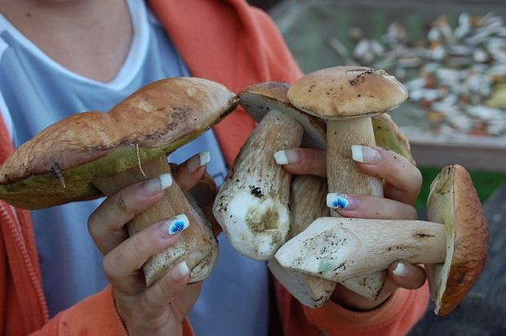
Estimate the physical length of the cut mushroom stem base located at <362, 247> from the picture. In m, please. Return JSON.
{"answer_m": 0.101}
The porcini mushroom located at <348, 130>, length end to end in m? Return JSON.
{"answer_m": 0.135}
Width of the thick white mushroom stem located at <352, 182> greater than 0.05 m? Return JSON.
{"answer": false}
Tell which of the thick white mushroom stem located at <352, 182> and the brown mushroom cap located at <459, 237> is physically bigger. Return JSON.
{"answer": "thick white mushroom stem"}
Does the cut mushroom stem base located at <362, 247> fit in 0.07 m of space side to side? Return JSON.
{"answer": true}
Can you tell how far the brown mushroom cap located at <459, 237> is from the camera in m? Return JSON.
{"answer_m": 0.538}
